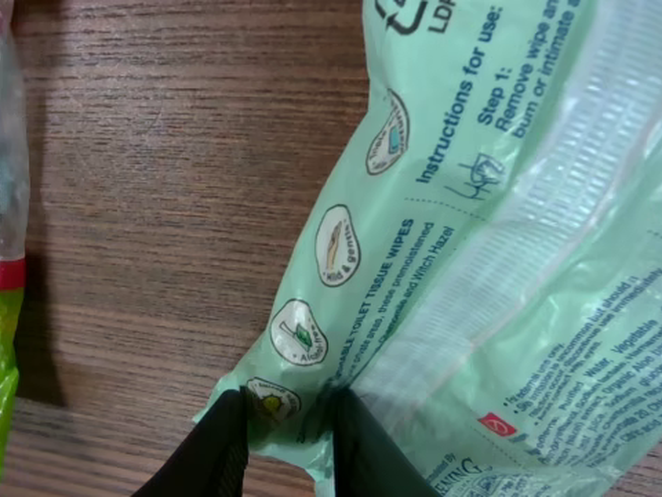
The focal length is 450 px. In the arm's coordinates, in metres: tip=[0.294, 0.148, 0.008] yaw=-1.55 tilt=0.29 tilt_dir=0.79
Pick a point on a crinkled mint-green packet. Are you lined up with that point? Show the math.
Crinkled mint-green packet: pixel (506, 291)
Spot straight below the gripper: (288, 411)
Error right in the picture ≈ 0.041 m
Error up in the picture ≈ 0.029 m
Picture right, in the arm's axes = (cos(yaw), sin(yaw)) = (cos(-1.55), sin(-1.55)) = (0.021, -1.000)
Picture up, in the arm's axes = (-sin(yaw), cos(yaw)) = (1.000, 0.021)
Move = error right × picture right + error up × picture up = 0.041 × (0.021, -1.000) + 0.029 × (1.000, 0.021) = (0.030, -0.040) m
Goal = tip + move = (0.294, 0.148) + (0.030, -0.040) = (0.324, 0.108) m
Length of the move = √(0.030² + (-0.040)²) = 0.050 m
Lined up (within 0.02 m)? 0.050 ≥ 0.02, so no
